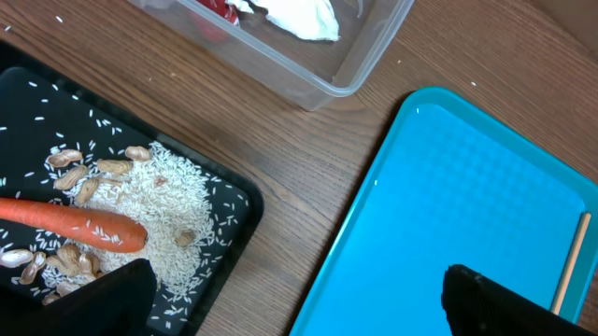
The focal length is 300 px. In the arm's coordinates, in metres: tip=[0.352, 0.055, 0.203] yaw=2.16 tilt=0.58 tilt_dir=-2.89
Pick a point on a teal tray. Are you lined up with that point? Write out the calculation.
Teal tray: at (470, 200)
Where the gripper would land: (254, 221)
Gap right in the picture ≈ 0.248 m
Gap up in the picture ≈ 0.022 m
Picture right, in the arm's axes = (cos(yaw), sin(yaw)) = (cos(2.16), sin(2.16)) = (-0.556, 0.831)
Picture up, in the arm's axes = (-sin(yaw), cos(yaw)) = (-0.831, -0.556)
Move = gap right × picture right + gap up × picture up = 0.248 × (-0.556, 0.831) + 0.022 × (-0.831, -0.556) = (-0.156, 0.194) m
Goal = tip + move = (0.352, 0.055) + (-0.156, 0.194) = (0.196, 0.249) m
Length of the move = √((-0.156)² + 0.194²) = 0.249 m
Lined up (within 0.02 m)? 0.249 ≥ 0.02, so no
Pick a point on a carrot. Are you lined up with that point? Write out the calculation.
Carrot: at (61, 219)
Where the gripper would land: (254, 221)
Gap right in the picture ≈ -0.161 m
Gap up in the picture ≈ 0.003 m
Picture right, in the arm's axes = (cos(yaw), sin(yaw)) = (cos(2.16), sin(2.16)) = (-0.556, 0.831)
Picture up, in the arm's axes = (-sin(yaw), cos(yaw)) = (-0.831, -0.556)
Move = gap right × picture right + gap up × picture up = -0.161 × (-0.556, 0.831) + 0.003 × (-0.831, -0.556) = (0.087, -0.135) m
Goal = tip + move = (0.352, 0.055) + (0.087, -0.135) = (0.439, -0.080) m
Length of the move = √(0.087² + (-0.135)²) = 0.161 m
Lined up (within 0.02 m)? 0.161 ≥ 0.02, so no
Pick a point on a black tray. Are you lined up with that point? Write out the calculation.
Black tray: at (65, 111)
Where the gripper would land: (254, 221)
Gap right in the picture ≈ -0.173 m
Gap up in the picture ≈ 0.100 m
Picture right, in the arm's axes = (cos(yaw), sin(yaw)) = (cos(2.16), sin(2.16)) = (-0.556, 0.831)
Picture up, in the arm's axes = (-sin(yaw), cos(yaw)) = (-0.831, -0.556)
Move = gap right × picture right + gap up × picture up = -0.173 × (-0.556, 0.831) + 0.100 × (-0.831, -0.556) = (0.013, -0.199) m
Goal = tip + move = (0.352, 0.055) + (0.013, -0.199) = (0.365, -0.144) m
Length of the move = √(0.013² + (-0.199)²) = 0.199 m
Lined up (within 0.02 m)? 0.199 ≥ 0.02, so no
